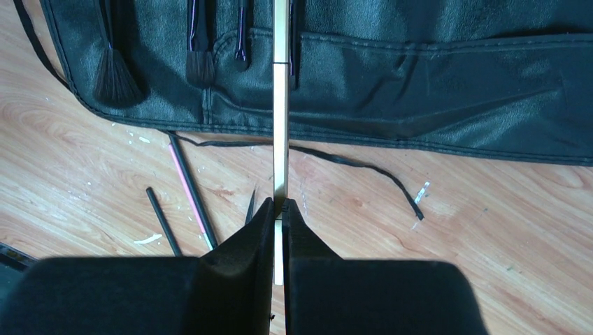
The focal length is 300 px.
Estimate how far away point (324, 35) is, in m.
0.184
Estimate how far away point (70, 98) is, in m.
0.232
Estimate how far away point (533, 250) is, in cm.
23.9
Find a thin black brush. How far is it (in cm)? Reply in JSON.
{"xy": [198, 59], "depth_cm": 19.3}
